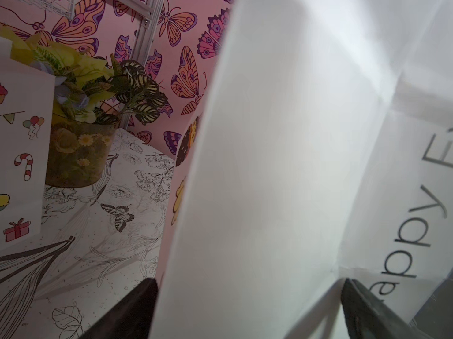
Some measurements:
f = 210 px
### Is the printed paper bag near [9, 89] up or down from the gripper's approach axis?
Up

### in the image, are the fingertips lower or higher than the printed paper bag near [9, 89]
Lower

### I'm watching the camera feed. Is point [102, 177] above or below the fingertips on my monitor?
Above

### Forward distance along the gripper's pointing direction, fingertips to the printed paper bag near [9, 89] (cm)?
18.9 cm

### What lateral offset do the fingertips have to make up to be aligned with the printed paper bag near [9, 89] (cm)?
Left by 27.7 cm

